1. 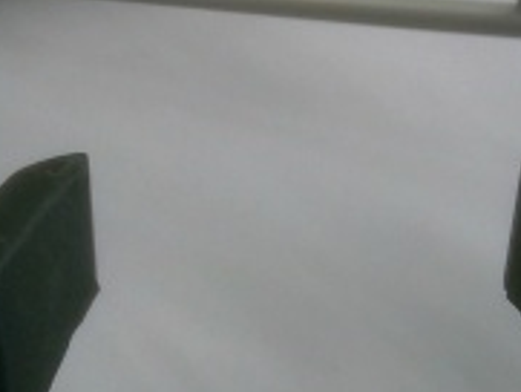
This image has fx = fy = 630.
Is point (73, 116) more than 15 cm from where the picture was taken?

yep

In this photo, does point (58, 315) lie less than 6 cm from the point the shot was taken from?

nope

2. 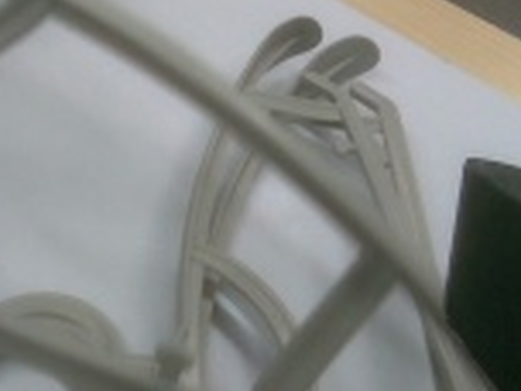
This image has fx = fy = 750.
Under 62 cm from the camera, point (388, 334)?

yep

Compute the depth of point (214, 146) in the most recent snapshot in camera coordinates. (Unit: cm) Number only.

36.7

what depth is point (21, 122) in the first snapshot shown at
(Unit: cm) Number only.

29.0

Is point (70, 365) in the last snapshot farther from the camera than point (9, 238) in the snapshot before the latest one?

yep

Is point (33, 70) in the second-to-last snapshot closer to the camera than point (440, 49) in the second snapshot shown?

yep

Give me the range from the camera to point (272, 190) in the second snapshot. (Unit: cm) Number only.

36.6

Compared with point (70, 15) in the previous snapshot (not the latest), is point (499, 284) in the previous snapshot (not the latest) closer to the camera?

yep

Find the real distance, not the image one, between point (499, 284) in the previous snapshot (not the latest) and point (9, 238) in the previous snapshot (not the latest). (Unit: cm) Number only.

21.7

